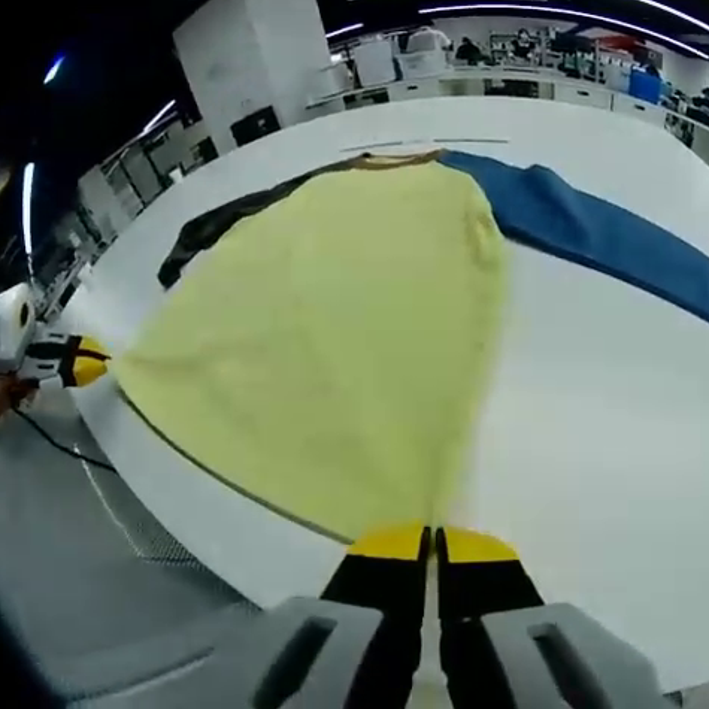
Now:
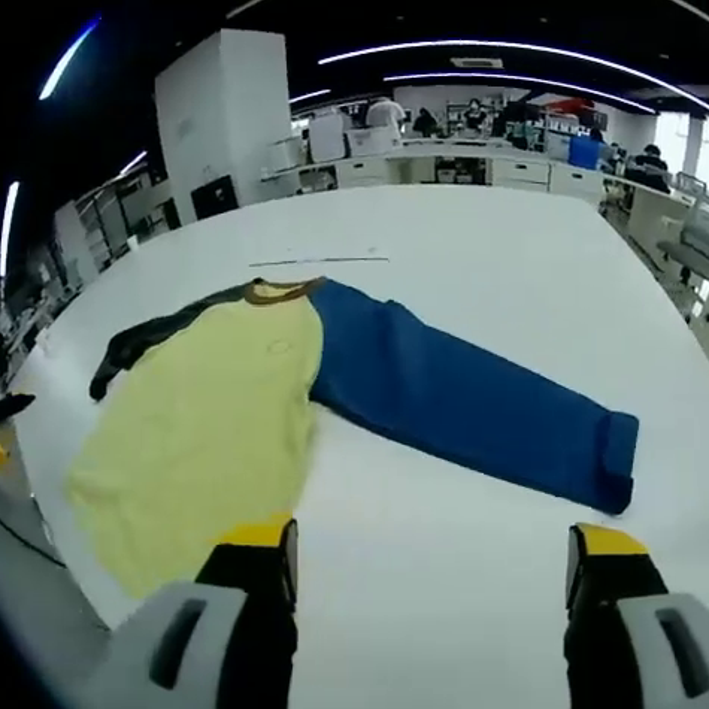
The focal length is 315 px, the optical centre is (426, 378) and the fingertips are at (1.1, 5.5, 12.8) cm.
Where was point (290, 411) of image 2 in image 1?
[473, 233]
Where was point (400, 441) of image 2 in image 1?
[592, 266]
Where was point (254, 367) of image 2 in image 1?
[403, 207]
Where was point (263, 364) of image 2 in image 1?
[412, 206]
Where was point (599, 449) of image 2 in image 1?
out of view
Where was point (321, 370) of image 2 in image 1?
[492, 205]
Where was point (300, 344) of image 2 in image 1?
[453, 189]
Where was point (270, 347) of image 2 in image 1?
[414, 193]
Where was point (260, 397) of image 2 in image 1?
[423, 228]
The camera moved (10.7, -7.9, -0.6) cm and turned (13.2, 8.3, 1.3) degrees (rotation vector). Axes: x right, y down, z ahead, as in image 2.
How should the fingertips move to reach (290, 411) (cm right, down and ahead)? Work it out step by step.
Match in image 1: (473, 233)
Lens distortion: too large to triangulate
Estimated depth ≈ 23.7 cm
Right of the camera ≈ -11.0 cm
Down from the camera ≈ 2.6 cm
From the fingertips = (right, down, depth) − fingertips = (-11.0, 2.6, 23.7) − (1.1, 5.5, 12.8) = (-12.1, -2.9, 10.9) cm
Between the fingers? no
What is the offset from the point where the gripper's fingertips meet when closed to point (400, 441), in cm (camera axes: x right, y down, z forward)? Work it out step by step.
Match in image 1: (592, 266)
Lens distortion: too large to triangulate
Estimated depth ≈ 22.4 cm
Right of the camera = (x − centre x) × depth / focal length = (400 − 426) × 22.4 / 315 = -1.8 cm
Down from the camera = (y − centre y) × depth / focal length = (441 − 378) × 22.4 / 315 = 4.5 cm
From the fingertips = (right, down, depth) − fingertips = (-1.8, 4.5, 22.4) − (1.1, 5.5, 12.8) = (-2.9, -1.0, 9.6) cm
Between the fingers? no
